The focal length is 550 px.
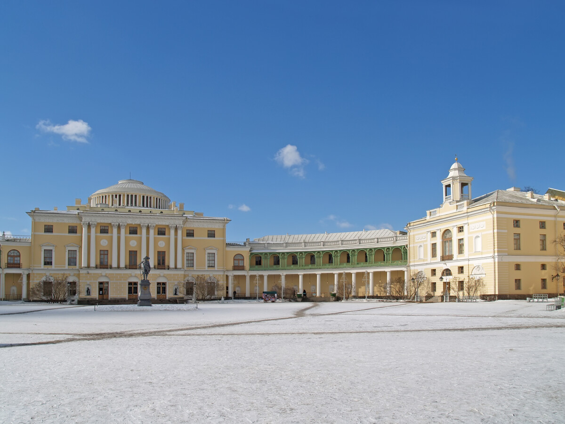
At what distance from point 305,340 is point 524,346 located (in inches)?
242

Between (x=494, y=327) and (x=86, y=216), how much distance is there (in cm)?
6237

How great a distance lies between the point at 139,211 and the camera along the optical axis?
76.1 metres

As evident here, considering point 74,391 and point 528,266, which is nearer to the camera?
point 74,391

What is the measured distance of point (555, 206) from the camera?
5338cm

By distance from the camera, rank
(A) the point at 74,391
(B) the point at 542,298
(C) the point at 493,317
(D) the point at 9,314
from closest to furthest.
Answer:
1. (A) the point at 74,391
2. (C) the point at 493,317
3. (D) the point at 9,314
4. (B) the point at 542,298

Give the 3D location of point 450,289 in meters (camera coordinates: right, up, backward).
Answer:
(17.25, -7.91, -56.34)

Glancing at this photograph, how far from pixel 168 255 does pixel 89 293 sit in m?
11.4

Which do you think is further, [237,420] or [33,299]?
[33,299]

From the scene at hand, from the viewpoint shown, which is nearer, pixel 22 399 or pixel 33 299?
pixel 22 399

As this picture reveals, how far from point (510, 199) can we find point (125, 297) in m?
48.6

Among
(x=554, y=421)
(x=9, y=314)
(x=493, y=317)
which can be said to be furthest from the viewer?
(x=9, y=314)

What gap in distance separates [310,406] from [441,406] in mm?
1921

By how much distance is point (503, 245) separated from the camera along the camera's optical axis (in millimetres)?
50875

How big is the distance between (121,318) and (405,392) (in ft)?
79.5

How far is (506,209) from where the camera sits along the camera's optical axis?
2025 inches

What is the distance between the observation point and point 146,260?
4747cm

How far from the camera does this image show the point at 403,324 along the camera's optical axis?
22781 millimetres

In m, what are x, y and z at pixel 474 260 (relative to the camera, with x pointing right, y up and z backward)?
(18.73, -4.76, -53.53)

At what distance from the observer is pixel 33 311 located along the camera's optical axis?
1533 inches

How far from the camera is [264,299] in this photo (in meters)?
68.2

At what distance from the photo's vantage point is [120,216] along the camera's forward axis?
7400 cm

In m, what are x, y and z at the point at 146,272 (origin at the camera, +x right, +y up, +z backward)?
(-11.78, -5.23, -47.38)
